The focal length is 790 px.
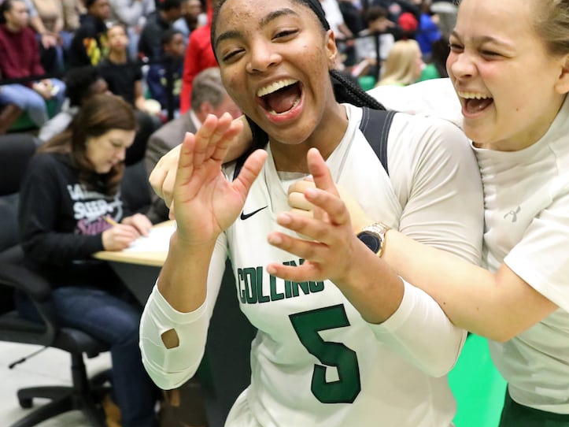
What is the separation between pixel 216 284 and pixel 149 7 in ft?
21.7

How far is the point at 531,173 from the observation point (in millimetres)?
1254

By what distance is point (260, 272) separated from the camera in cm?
135

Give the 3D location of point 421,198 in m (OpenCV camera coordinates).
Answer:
(0.22, -0.02, 1.27)

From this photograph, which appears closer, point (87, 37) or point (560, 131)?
point (560, 131)

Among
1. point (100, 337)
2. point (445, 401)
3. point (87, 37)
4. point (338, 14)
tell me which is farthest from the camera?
point (338, 14)

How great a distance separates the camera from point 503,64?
1162 millimetres

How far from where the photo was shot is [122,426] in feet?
10.7

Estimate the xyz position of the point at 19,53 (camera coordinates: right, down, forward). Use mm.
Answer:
(-2079, -1254, 6204)

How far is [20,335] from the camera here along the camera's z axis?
3.26m

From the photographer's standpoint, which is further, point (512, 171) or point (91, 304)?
point (91, 304)

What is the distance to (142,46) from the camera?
6.89 meters

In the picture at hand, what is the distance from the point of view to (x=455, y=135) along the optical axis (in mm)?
1334

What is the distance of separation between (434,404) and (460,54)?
0.61 meters

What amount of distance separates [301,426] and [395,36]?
7839mm

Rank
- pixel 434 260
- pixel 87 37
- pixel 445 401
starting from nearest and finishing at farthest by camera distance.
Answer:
1. pixel 434 260
2. pixel 445 401
3. pixel 87 37

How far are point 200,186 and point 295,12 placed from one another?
328 mm

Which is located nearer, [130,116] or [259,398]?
[259,398]

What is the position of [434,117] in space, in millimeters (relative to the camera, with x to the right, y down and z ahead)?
(270, -172, 1396)

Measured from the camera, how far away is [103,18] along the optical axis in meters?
6.72

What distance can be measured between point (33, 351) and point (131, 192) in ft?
3.23

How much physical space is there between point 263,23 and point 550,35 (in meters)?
0.45

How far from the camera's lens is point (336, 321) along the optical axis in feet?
4.30
